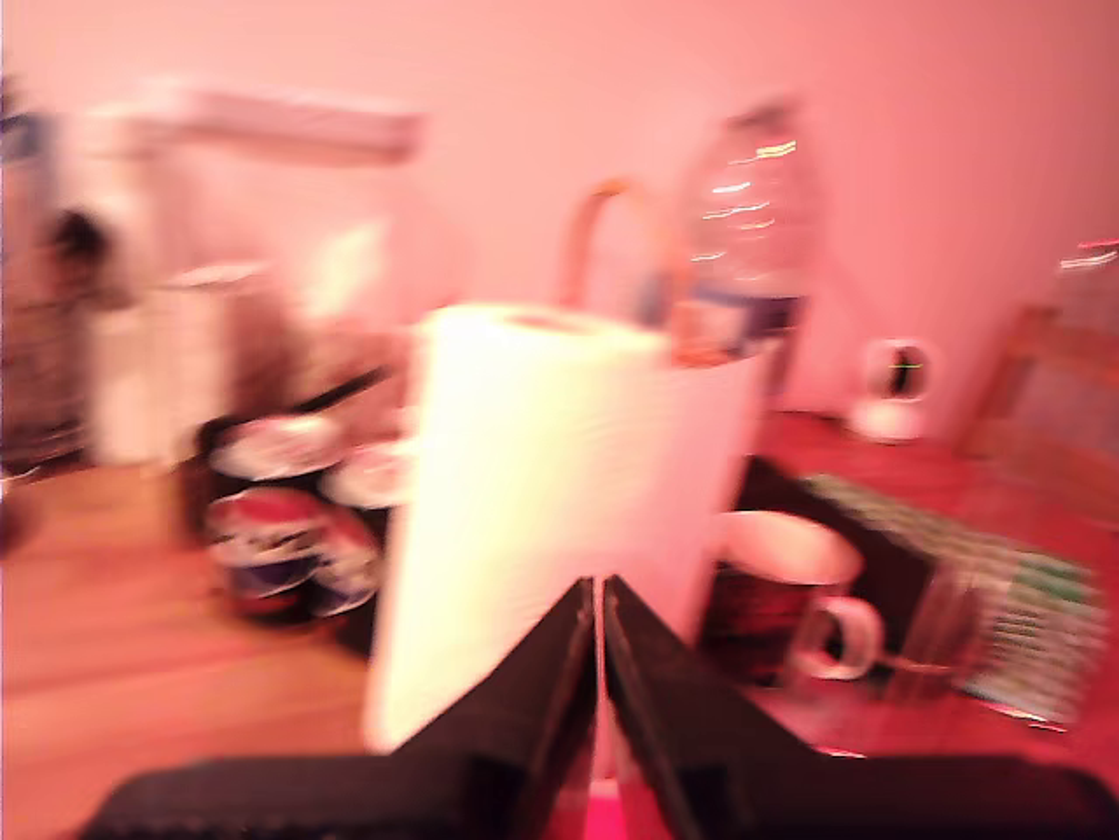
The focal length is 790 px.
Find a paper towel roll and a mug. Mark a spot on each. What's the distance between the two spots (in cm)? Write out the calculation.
Paper towel roll: pixel (542, 401), depth ≈ 30.1 cm
Mug: pixel (787, 569), depth ≈ 46.9 cm
Gap across the image ≈ 16.7 cm
Depth gap = 46.9 - 30.1 = 16.8 cm
Straight-line distance = √(gap across the image² + depth gap²) = √(16.7² + 16.8²) = 23.7 cm
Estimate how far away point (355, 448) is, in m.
0.443
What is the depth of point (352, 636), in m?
0.446
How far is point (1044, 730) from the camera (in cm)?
46.9
